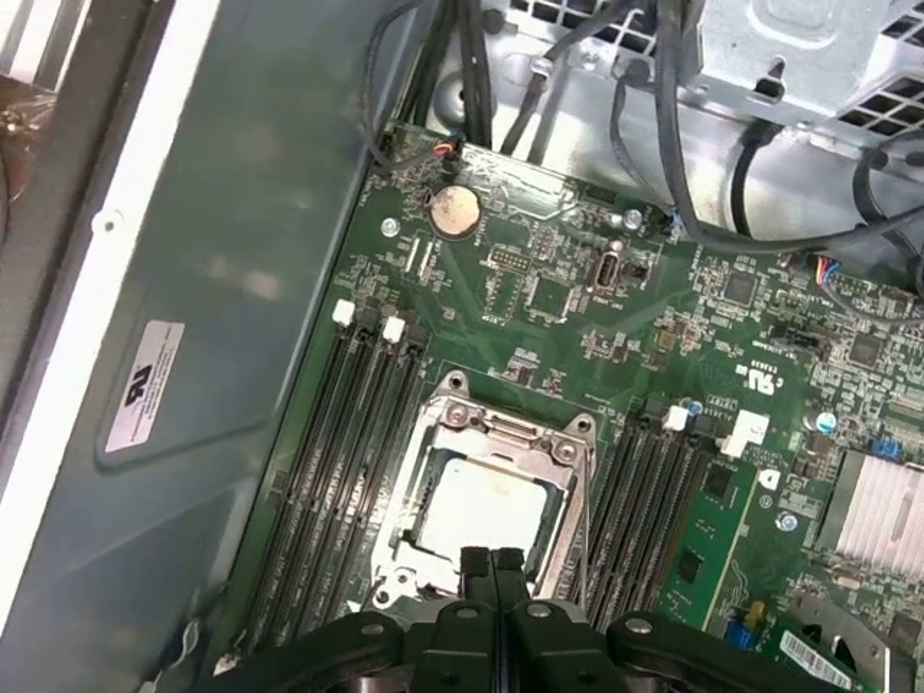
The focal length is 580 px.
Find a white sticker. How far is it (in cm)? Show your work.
Pixel: (155, 357)
Edge pixels: (125, 446), (167, 322)
Size in the image = √((167 − 125)² + (446 − 322)²) = 131 px
Real size ≈ 3.0 cm
Distance from the camera = focal length × real size ÷ size in the image = 580 × 3.0 ÷ 131 = 13.3 cm
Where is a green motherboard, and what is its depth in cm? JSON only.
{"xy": [737, 403], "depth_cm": 23.6}
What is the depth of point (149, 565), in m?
0.166
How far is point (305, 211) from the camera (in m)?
0.189
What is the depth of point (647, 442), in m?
0.233
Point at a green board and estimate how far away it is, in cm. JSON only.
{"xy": [550, 347], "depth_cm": 23.7}
